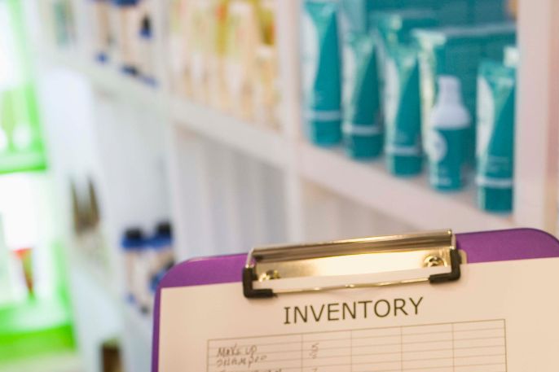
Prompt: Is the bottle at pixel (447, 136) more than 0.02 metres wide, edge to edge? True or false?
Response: true

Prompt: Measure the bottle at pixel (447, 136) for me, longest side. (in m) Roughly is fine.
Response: 0.1 metres

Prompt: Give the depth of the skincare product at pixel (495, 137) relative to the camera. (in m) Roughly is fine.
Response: 1.2 metres

